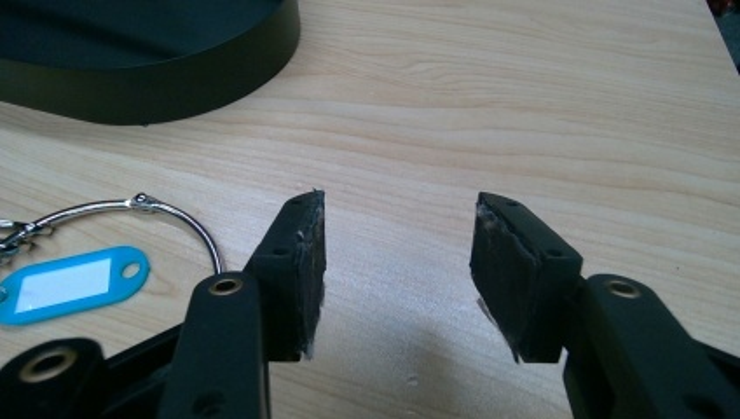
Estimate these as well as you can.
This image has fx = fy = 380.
- distance from camera to the blue tag at <75, 281>?
1: 278 mm
2: 61 mm
3: 131 mm
- 3
- Q: distance between point <445, 91> and the blue tag at <75, 281>?
1: 180 mm
2: 91 mm
3: 354 mm
- 1
- How far back from point <301, 81> is point <458, 30> along the optical axis?
1: 8 mm
2: 16 mm
3: 32 mm
4: 4 mm
- 3
- In this picture, how far from the camera is point <527, 220>?
1: 83 mm
2: 133 mm
- 1
